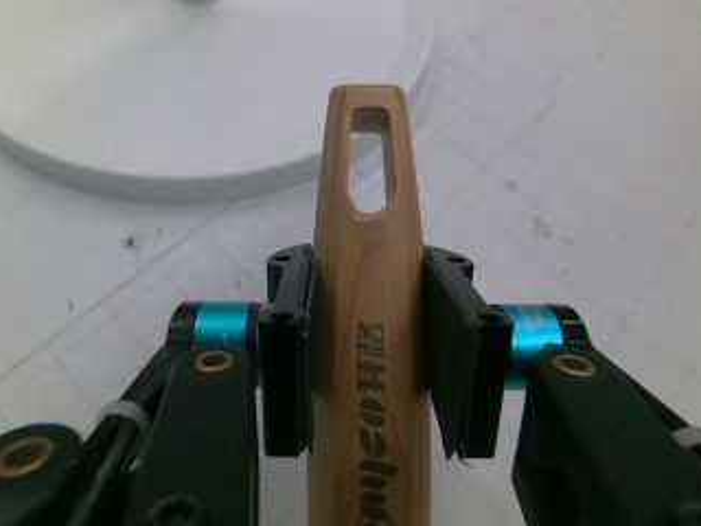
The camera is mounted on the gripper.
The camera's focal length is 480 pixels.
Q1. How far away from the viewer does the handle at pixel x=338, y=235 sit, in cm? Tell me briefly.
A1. In this image, the depth of the handle at pixel x=338, y=235 is roughly 9 cm.

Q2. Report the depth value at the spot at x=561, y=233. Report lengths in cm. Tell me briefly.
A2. Looking through the camera, the spot at x=561, y=233 is about 19 cm away.

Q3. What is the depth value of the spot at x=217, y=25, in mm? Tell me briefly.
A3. The distance from the camera to the spot at x=217, y=25 is 202 mm.

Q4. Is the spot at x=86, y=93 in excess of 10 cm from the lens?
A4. yes

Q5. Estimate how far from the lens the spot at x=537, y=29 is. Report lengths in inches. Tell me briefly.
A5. From the lens, the spot at x=537, y=29 is about 10 in away.

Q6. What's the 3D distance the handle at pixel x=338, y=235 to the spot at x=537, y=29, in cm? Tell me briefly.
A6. The handle at pixel x=338, y=235 and the spot at x=537, y=29 are 22 cm apart.

